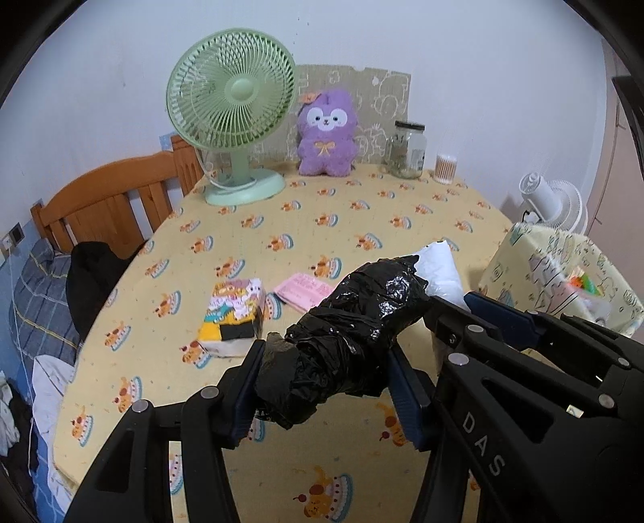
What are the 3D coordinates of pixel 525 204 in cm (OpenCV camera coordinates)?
(67.9, -26.3, 60.1)

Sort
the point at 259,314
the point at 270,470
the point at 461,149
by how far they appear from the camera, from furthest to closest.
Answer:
the point at 461,149 > the point at 259,314 > the point at 270,470

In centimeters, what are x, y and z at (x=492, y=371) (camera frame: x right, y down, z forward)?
(5.0, 2.7, 5.7)

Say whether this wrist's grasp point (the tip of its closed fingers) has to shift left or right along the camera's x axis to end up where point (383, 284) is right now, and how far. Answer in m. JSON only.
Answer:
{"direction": "right", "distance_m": 0.029}

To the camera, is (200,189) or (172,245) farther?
(200,189)

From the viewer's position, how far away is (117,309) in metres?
0.232

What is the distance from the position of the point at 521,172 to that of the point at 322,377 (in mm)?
998

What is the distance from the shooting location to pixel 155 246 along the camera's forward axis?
0.335 meters

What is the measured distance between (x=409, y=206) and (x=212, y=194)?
38.7cm

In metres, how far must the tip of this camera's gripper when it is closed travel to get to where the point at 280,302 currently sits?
0.127

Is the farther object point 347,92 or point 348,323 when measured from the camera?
point 347,92

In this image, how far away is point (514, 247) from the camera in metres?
0.183

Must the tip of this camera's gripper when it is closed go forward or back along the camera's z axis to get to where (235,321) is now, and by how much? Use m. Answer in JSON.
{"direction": "forward", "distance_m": 0.069}

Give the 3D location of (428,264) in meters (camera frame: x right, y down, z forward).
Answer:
(0.066, -0.011, 0.148)

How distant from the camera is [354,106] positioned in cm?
52.0

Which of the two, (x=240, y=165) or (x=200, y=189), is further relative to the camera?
(x=200, y=189)

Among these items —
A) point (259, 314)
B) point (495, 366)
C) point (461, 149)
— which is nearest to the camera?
point (495, 366)

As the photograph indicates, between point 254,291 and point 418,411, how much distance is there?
193 millimetres

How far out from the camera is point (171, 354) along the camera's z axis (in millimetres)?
197

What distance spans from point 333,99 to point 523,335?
604 millimetres

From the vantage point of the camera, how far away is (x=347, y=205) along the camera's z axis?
41.8cm

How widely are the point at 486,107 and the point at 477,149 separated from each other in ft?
0.495

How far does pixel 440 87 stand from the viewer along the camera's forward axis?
0.469 metres

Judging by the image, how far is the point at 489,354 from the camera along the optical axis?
6.7cm

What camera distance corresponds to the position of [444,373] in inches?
2.52

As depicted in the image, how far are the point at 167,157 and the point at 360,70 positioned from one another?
22.03 inches

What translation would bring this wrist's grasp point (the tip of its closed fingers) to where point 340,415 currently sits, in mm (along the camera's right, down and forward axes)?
(12, 64, 34)
